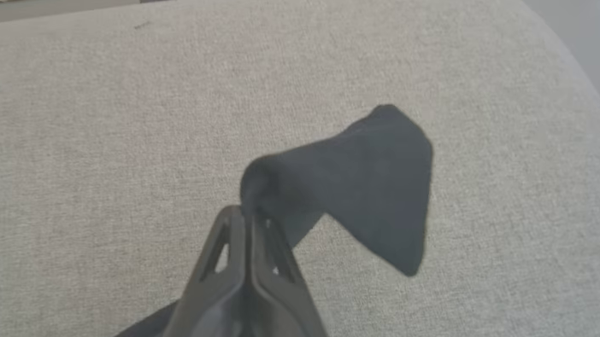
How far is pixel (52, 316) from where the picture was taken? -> The camera's distance to pixel (52, 316) comes out to 7.5 inches.
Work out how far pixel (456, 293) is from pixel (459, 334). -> Pixel (456, 293) and pixel (459, 334) are 0.8 inches apart.
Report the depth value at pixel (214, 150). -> Looking through the camera, pixel (214, 150) is about 9.7 inches away.
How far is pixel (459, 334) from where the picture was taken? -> In this image, the depth of pixel (459, 334) is roughly 8.6 inches.
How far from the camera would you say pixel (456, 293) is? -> The estimated depth of pixel (456, 293) from the camera is 9.0 inches.
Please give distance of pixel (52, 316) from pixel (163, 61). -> The vector from pixel (52, 316) to pixel (163, 61) has a length of 6.8 inches.
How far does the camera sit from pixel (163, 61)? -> Along the camera's viewing axis, pixel (163, 61) is 11.0 inches out.
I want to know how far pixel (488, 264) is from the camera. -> Pixel (488, 264) is at a depth of 9.4 inches.
